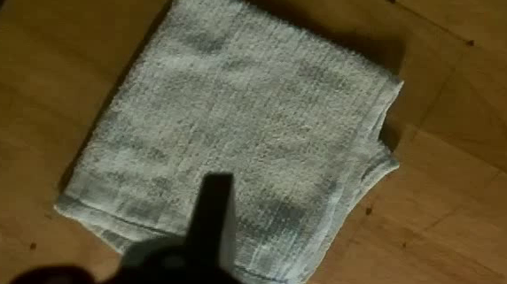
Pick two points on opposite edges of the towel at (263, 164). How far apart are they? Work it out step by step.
Actual size ≈ 19.8 cm
Opposite edges: (117, 92), (351, 208)
Size in pixels = sqrt((351 - 117)^2 + (208 - 92)^2) = 261 px
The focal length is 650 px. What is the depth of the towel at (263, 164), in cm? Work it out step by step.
Distance = focal length * actual size / size in pixels = 650 * 19.8 / 261 = 49.3 cm
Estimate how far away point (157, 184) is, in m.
0.497
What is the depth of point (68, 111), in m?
0.493
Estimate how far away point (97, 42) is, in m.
0.479
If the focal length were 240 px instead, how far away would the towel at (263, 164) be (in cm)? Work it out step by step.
Distance = focal length * actual size / size in pixels = 240 * 19.8 / 261 = 18.2 cm
